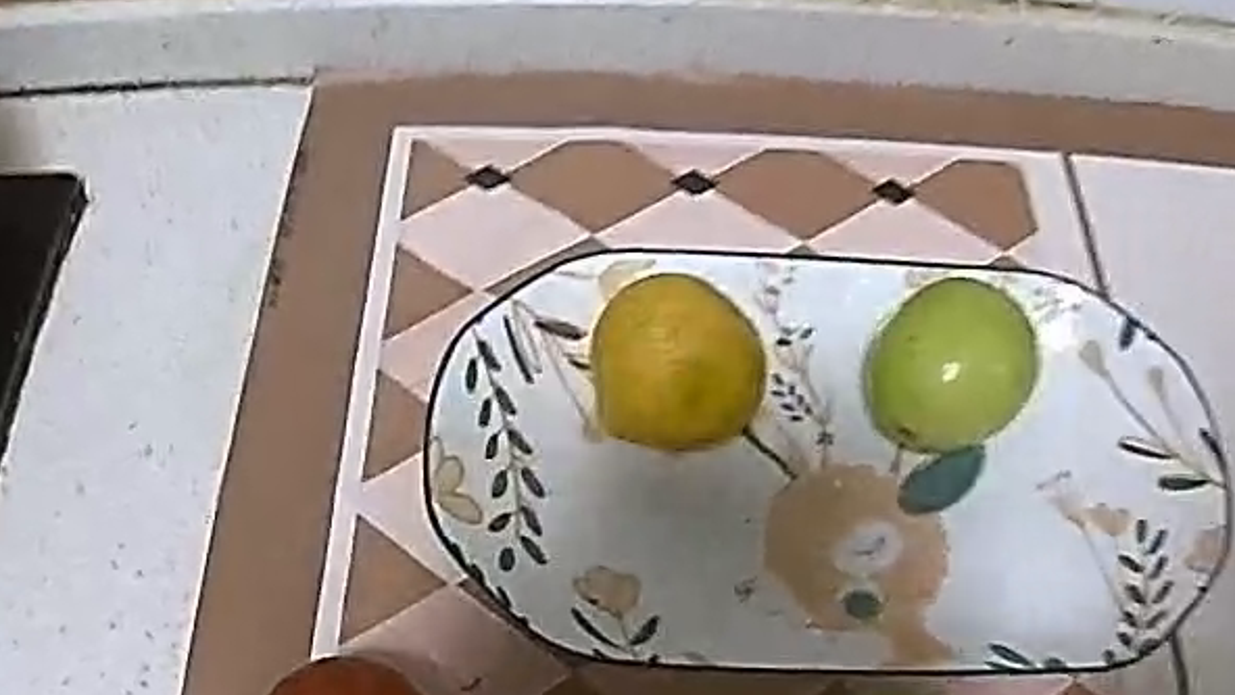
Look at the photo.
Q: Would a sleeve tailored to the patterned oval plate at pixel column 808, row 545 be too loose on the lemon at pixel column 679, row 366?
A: yes
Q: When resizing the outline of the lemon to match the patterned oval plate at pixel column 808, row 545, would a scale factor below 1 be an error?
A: yes
